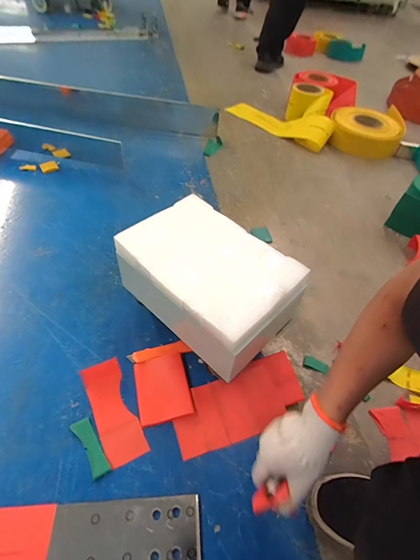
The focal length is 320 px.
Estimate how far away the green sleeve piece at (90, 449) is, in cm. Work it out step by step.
Opposite edges: (78, 421), (103, 475)
Actual size ≈ 10.3 cm
Size in the image = √((103 − 78)² + (475 − 421)²) = 60 px
Distance from the camera = focal length × actual size ÷ size in the image = 320 × 10.3 ÷ 60 = 54.9 cm
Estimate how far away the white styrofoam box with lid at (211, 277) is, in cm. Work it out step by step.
Opposite edges: (149, 216), (276, 336)
Actual size ≈ 32.6 cm
Size in the image = √((276 − 149)² + (336 − 216)²) = 175 px
Distance from the camera = focal length × actual size ÷ size in the image = 320 × 32.6 ÷ 175 = 59.6 cm
